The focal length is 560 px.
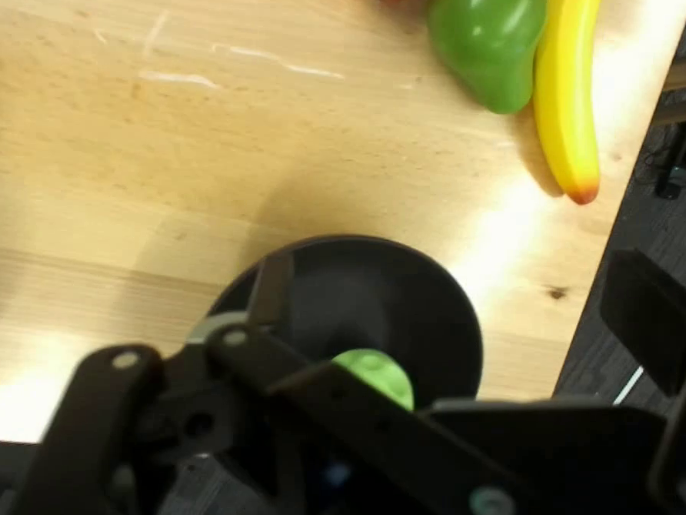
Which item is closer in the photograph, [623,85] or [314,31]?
[314,31]

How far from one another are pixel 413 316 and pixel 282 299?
0.257 metres

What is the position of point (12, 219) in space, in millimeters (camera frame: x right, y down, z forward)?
(-190, -22, 336)

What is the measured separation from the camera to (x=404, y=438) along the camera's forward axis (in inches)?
3.06

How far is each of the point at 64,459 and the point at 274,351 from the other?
38mm

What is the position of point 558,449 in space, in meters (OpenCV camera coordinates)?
(0.032, 0.029, 0.083)

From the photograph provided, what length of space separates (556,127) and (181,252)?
0.249 m

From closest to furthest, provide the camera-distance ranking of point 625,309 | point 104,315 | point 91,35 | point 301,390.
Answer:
point 301,390, point 625,309, point 91,35, point 104,315

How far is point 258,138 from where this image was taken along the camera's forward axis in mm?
348

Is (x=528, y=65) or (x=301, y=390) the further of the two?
(x=528, y=65)

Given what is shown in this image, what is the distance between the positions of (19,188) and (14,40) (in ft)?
0.264

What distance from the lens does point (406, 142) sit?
36.4 cm

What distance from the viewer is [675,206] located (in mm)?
1485

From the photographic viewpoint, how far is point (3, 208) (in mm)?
333

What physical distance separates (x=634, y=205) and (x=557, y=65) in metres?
1.296

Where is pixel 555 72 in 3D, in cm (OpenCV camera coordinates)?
(13.0, -11.3, 33.9)

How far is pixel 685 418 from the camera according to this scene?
7.8 cm

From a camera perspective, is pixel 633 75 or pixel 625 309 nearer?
pixel 625 309

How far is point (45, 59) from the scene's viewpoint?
0.317 metres

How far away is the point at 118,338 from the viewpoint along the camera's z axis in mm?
366

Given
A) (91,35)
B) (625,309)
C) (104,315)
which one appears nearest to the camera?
(625,309)

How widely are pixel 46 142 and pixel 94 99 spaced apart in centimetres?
3.6

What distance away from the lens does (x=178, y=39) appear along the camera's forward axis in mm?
326
